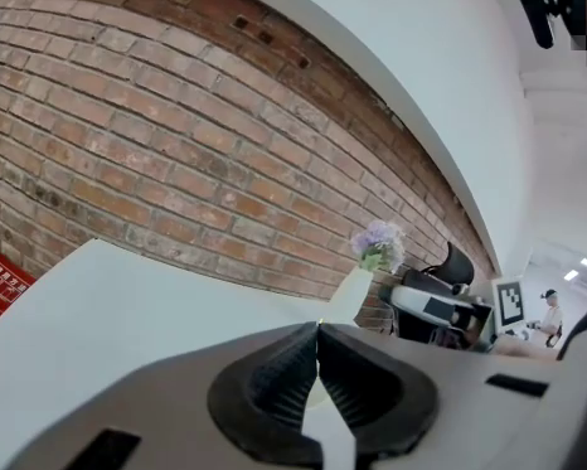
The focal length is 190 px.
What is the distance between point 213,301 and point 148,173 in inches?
13.48

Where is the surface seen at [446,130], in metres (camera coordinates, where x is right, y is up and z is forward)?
(0.494, 0.347, 0.456)

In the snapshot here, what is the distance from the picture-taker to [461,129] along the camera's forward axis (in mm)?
479

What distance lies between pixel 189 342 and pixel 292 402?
0.30m

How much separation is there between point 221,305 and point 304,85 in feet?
1.98

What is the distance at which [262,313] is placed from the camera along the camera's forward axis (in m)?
0.48

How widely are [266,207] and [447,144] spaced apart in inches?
24.76

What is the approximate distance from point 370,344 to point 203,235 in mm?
486

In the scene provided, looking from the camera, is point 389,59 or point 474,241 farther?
point 474,241

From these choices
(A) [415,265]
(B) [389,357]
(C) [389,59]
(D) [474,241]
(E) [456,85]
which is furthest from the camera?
(D) [474,241]

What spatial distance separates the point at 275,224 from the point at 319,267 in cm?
22.2

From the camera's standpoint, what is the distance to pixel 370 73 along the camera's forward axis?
38.4 centimetres

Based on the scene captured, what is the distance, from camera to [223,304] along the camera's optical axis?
17.60 inches

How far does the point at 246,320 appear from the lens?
431 mm

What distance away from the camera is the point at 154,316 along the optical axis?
308 mm

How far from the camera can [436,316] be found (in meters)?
0.18

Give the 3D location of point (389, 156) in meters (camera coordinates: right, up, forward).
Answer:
(0.335, 0.277, 0.586)

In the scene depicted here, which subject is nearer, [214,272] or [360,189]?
[214,272]

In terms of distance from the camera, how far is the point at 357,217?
24.52 inches

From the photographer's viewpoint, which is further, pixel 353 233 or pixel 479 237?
pixel 479 237

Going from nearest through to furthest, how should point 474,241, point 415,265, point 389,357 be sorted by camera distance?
point 389,357, point 415,265, point 474,241

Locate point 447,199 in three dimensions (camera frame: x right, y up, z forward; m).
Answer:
(0.790, 0.181, 0.784)

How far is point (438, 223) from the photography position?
81.9 cm
